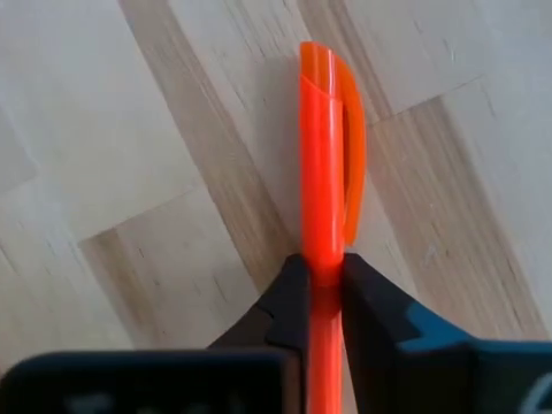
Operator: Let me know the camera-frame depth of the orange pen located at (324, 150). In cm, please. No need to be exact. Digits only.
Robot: 9
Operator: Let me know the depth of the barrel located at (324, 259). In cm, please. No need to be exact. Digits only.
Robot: 9
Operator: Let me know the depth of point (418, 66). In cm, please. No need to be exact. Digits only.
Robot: 9
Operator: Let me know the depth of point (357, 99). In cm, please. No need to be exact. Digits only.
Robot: 9
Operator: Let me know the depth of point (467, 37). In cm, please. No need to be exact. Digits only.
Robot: 9
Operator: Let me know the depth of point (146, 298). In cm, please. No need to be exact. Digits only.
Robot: 11
